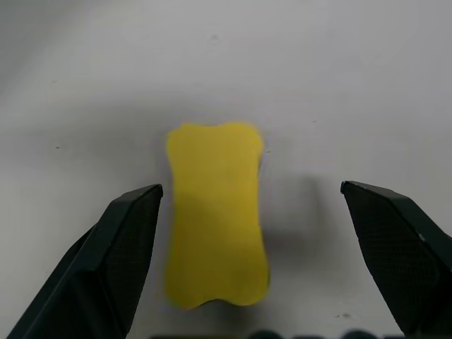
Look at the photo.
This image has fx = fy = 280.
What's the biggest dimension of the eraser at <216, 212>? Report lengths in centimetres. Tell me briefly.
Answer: The estimate for the length of the eraser at <216, 212> is 6.3 centimetres.
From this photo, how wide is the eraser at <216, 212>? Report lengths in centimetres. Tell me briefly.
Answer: Width-wise, the eraser at <216, 212> comes in at 3.0 centimetres.
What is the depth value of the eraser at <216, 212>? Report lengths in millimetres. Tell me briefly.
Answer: The camera is separated from the eraser at <216, 212> by 98 millimetres.
